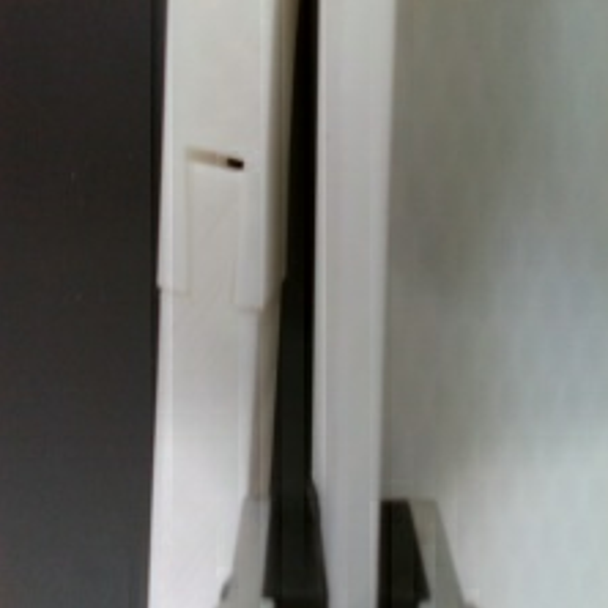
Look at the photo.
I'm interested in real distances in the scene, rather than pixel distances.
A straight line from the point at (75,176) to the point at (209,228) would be six centimetres long.
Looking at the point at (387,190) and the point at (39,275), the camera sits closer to the point at (387,190).
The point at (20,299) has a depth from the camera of twelve centimetres.
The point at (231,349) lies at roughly nine centimetres from the camera.
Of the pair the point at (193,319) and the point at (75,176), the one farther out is the point at (75,176).
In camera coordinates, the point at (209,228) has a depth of nine centimetres.
